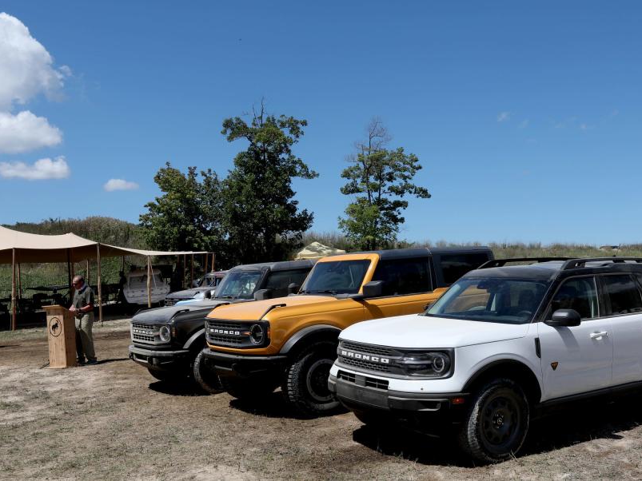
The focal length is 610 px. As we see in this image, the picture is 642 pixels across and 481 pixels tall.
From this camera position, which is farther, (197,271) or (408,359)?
(197,271)

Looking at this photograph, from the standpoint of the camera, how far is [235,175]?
35808mm

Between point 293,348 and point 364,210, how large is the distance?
2658 cm

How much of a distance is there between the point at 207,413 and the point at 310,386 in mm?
1597

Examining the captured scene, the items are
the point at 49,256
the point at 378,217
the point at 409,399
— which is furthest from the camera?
the point at 378,217

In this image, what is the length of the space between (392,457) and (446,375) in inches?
44.3

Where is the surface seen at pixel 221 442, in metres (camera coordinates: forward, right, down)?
(6.52, -1.05, 2.15)

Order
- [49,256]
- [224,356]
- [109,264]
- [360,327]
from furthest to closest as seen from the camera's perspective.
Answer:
[109,264] > [49,256] > [224,356] > [360,327]

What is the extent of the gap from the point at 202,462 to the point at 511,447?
2873 mm

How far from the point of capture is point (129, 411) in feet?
27.1

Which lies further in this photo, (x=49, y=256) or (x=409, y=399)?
(x=49, y=256)

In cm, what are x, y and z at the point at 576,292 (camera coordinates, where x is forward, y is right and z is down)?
(609, 259, 53)

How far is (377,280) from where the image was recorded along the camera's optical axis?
26.7 feet

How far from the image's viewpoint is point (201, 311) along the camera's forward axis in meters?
9.37

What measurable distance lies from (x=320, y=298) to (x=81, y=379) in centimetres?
536

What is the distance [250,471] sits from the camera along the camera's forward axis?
18.0 ft

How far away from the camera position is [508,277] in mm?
6240

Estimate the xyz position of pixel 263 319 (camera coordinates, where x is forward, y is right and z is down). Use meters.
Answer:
(7.28, -0.68, 0.94)

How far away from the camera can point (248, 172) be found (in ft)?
117

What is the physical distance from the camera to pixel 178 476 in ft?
17.9

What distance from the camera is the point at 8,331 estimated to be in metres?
20.6

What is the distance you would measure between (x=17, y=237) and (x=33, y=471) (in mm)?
19016
